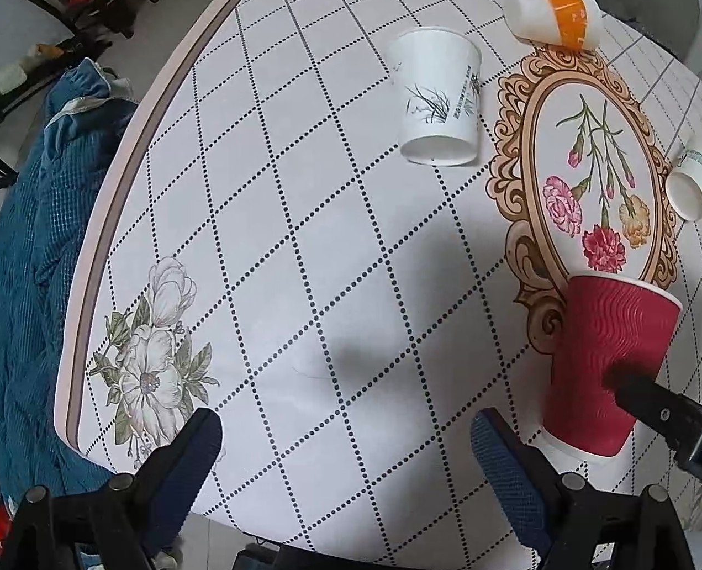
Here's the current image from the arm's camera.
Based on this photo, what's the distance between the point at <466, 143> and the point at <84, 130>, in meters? Approx. 0.768 m.
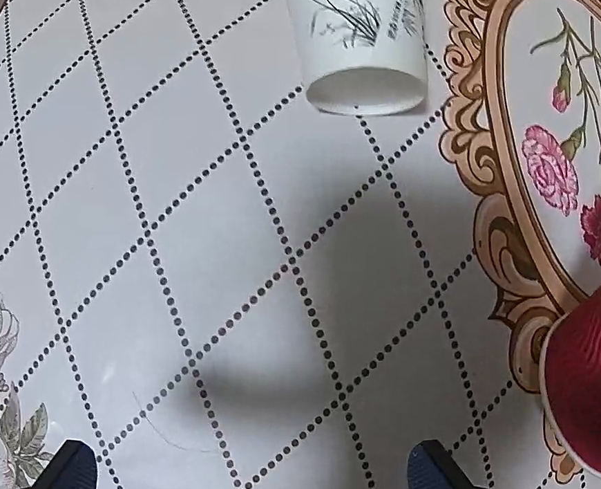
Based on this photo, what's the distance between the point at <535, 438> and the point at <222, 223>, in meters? Approx. 0.186 m.
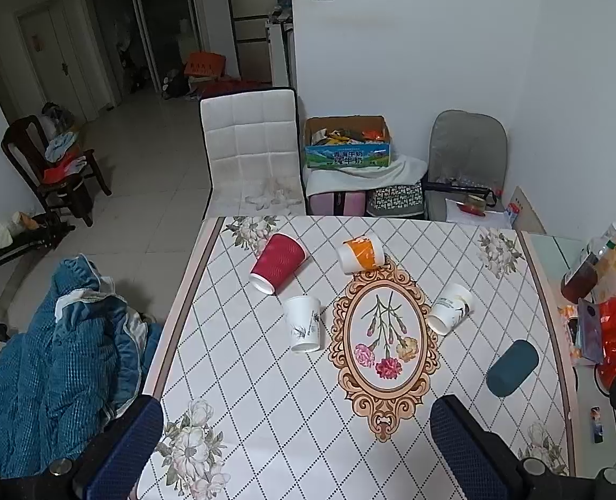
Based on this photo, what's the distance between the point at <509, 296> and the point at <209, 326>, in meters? Approx. 0.676 m.
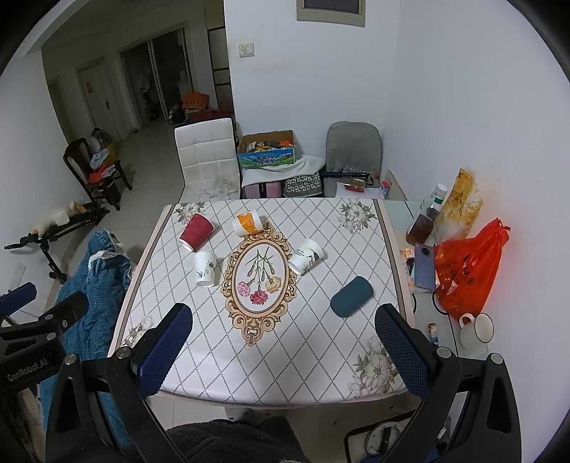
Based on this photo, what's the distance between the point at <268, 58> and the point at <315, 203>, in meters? Approx. 0.933 m.
